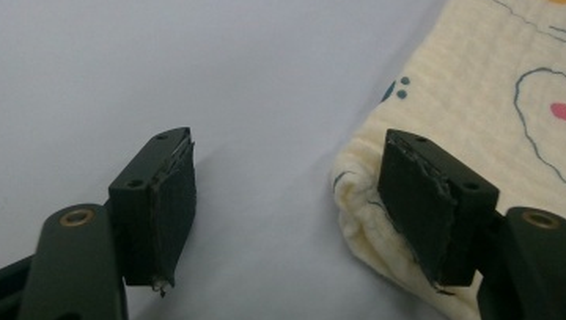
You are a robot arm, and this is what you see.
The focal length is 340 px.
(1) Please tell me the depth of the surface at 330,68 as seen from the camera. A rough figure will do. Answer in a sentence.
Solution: The camera sees the surface at 330,68 at a depth of 13 centimeters.
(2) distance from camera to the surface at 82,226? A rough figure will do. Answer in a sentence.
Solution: Looking through the camera, the surface at 82,226 is about 6 centimeters away.
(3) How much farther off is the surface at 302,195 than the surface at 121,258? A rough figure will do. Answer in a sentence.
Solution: The depth of the surface at 302,195 minus the depth of the surface at 121,258 comes out to 4 centimeters.
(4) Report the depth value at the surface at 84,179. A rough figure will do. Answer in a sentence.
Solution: Measured from the camera, the surface at 84,179 is 10 centimeters away.
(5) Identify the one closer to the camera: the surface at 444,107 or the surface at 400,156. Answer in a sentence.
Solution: Depth-wise, of the surface at 444,107 and the surface at 400,156, the nearer is the surface at 400,156.
